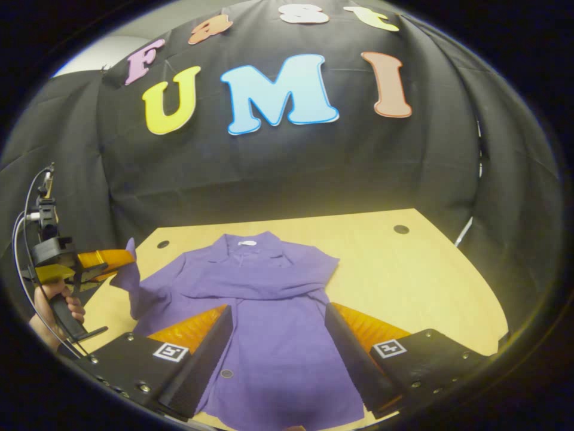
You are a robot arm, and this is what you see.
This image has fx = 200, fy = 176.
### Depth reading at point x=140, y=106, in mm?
530

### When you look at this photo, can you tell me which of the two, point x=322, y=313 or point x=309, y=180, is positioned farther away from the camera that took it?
point x=309, y=180

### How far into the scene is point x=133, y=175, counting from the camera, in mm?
685

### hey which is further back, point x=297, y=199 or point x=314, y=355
point x=297, y=199

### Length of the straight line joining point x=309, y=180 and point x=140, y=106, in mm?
852

